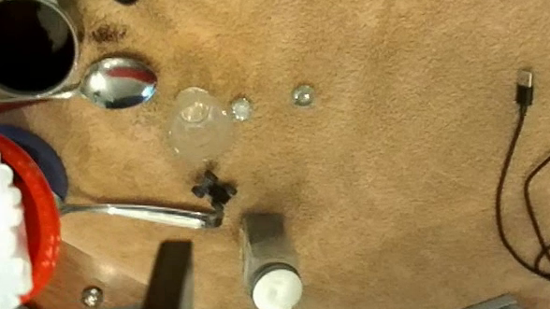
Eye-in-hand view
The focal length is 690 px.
Query: What's the z-distance of the surface at x=344, y=160 from the camera in centimeters?
Result: around 63.5cm
Query: Which one is deeper in the image, the surface at x=71, y=44 or the surface at x=354, y=155?
Result: the surface at x=354, y=155
Query: Distance of the surface at x=291, y=4 from the lens in centimeters?
Result: around 57.4cm
Query: Checking: how far is the surface at x=389, y=63 from my camera right now in centimeters?
Result: around 60.8cm
Query: Depth of the surface at x=531, y=98 from the viewer in centimeters?
Result: around 63.2cm
Query: Depth reading at the surface at x=158, y=219 in centimeters?
Result: around 61.3cm
